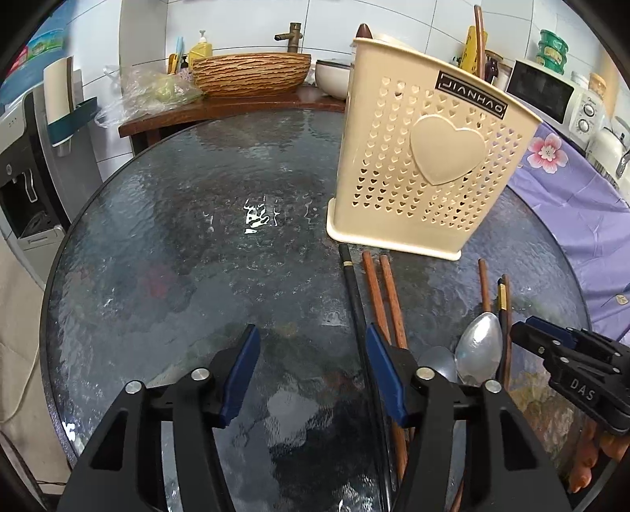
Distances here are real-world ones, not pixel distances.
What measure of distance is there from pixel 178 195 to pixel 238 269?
0.133 meters

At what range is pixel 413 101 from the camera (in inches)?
4.22

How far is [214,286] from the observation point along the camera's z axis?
0.162 m

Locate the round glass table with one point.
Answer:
(177, 236)

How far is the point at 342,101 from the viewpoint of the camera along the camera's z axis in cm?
61.4

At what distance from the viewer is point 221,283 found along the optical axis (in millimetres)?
164

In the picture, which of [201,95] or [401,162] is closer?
[401,162]

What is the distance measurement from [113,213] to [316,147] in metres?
0.296

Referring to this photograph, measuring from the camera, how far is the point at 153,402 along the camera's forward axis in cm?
6.1

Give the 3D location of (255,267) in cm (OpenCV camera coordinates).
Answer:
(-4.4, 0.2, 17.6)

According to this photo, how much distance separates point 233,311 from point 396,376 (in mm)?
111

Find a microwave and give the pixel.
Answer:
[543, 93]

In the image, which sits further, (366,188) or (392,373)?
(366,188)

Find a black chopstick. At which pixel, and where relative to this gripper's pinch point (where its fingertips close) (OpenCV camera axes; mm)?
(352, 284), offset (28, -21, 42)

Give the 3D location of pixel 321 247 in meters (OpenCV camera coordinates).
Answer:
(0.005, -0.014, 0.196)

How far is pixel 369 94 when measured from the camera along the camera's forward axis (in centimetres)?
10.9

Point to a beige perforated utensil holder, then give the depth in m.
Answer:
(429, 158), 0.133 m

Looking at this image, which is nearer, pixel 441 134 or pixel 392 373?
pixel 392 373

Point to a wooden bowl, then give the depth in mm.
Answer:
[250,73], 472 mm

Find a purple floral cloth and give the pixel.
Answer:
(571, 205)

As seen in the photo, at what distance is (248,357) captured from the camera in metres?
0.097

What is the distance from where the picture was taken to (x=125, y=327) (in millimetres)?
128

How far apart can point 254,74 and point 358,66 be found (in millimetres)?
578
